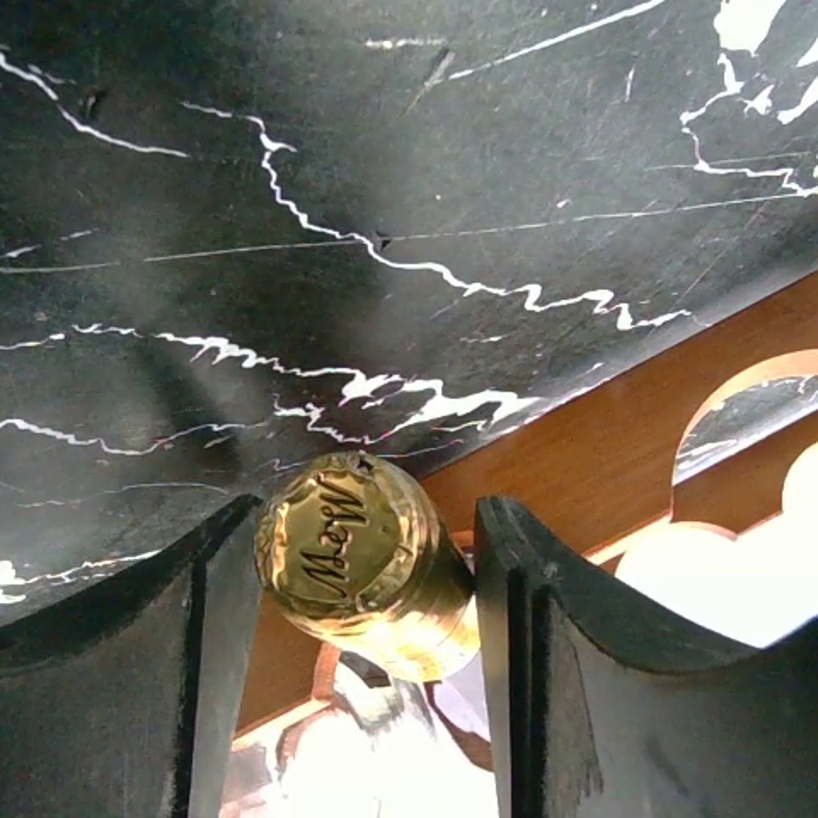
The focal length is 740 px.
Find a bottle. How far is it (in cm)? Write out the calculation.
Position in the image: (363, 571)
Opposite edges: (312, 635), (439, 515)
Span in pixels = √((439 - 312)² + (635 - 515)²) = 175 px
Physical span ≈ 2.7 cm
Depth = focal length × physical span / span in pixels = 740 × 2.7 / 175 = 11.4 cm
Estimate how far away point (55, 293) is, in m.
0.086
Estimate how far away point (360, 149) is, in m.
0.088
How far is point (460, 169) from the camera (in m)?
0.100
